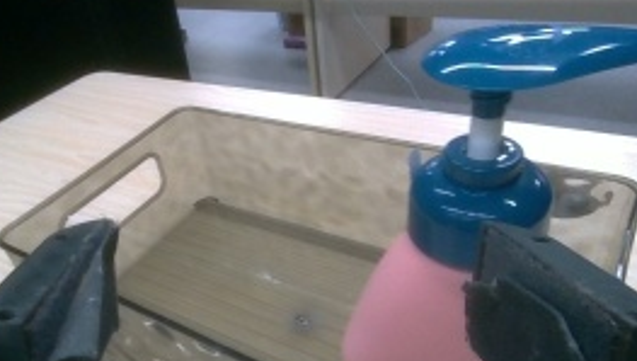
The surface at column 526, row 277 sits 0.088 meters from the camera.
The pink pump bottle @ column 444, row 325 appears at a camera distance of 0.151 meters.
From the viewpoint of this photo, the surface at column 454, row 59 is 0.132 meters away.
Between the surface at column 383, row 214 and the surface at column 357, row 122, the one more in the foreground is the surface at column 383, row 214.
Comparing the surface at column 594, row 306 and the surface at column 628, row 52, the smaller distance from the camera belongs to the surface at column 594, row 306.
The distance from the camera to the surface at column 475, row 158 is 0.145 meters.
